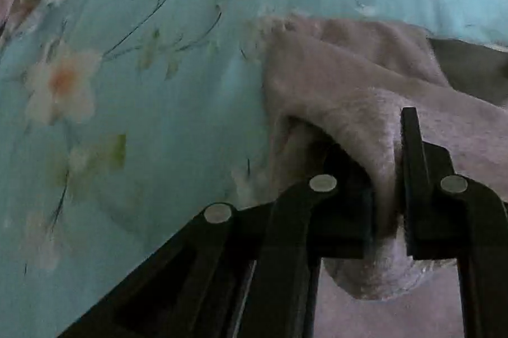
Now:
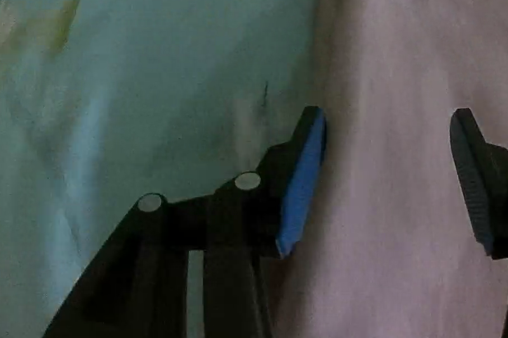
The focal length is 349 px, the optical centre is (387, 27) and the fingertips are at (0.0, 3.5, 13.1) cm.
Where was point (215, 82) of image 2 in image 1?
[218, 166]
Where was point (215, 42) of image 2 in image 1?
[212, 143]
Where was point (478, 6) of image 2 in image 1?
[382, 74]
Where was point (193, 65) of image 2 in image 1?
[203, 159]
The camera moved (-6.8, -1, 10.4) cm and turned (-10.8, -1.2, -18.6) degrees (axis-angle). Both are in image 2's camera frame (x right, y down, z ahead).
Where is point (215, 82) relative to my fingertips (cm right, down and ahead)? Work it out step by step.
In image 1: (218, 166)
Lens distortion: too large to triangulate
Depth ≈ 14.2 cm
Right of the camera ≈ -7.8 cm
Down from the camera ≈ 2.5 cm
From the fingertips = (right, down, depth) − fingertips = (-7.8, 2.5, 14.2) − (0.0, 3.5, 13.1) = (-7.8, -1.0, 1.1) cm
Would the fingertips close on that exact spot? no
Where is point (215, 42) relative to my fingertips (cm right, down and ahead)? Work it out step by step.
In image 1: (212, 143)
Lens distortion: too large to triangulate
Depth ≈ 15.0 cm
Right of the camera ≈ -8.1 cm
Down from the camera ≈ 0.7 cm
From the fingertips = (right, down, depth) − fingertips = (-8.1, 0.7, 15.0) − (0.0, 3.5, 13.1) = (-8.1, -2.8, 1.9) cm
Would the fingertips close on that exact spot? no
